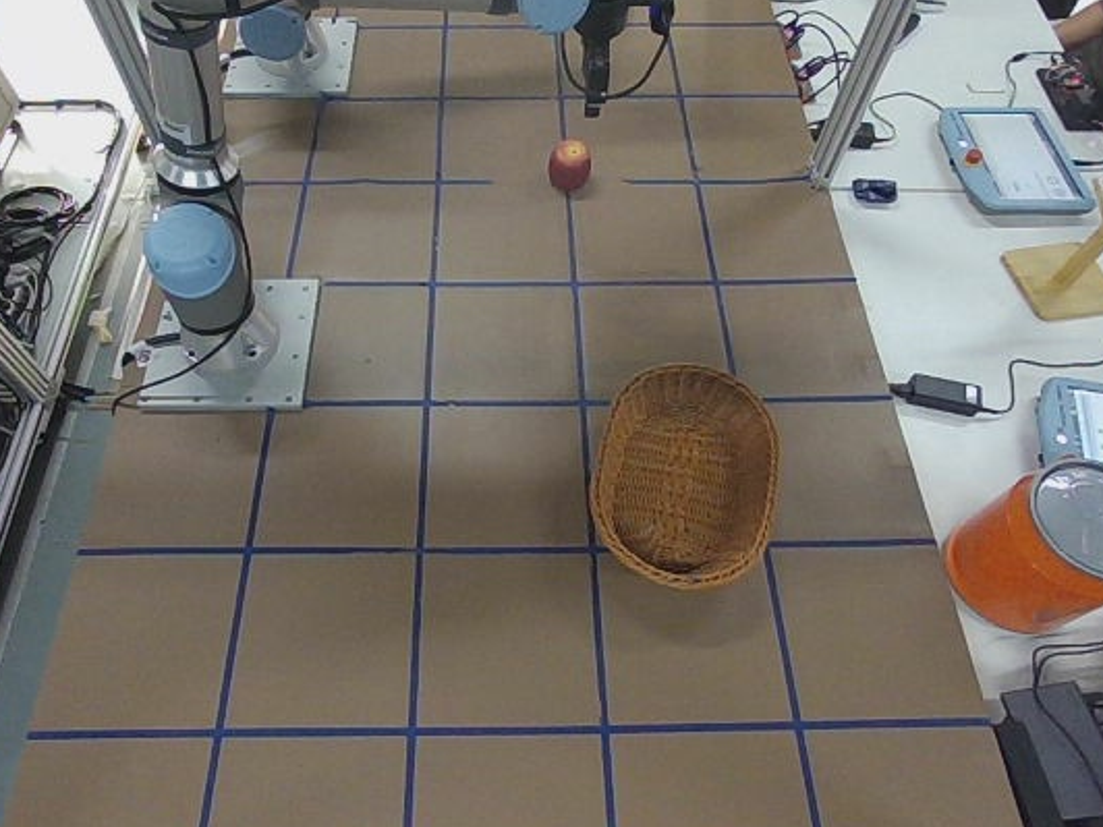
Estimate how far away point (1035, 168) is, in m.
1.510
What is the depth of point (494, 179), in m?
1.424
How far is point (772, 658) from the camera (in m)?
0.985
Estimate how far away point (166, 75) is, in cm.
93.8
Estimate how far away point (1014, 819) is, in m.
0.890
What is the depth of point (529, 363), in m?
1.219
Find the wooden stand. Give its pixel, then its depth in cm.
(1068, 280), 136.4 cm
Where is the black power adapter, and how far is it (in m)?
(927, 392), 1.253 m
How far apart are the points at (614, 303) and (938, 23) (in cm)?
122.2
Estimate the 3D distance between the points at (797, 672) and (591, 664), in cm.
26.1
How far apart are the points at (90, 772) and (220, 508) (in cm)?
36.0
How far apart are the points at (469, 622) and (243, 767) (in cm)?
32.3
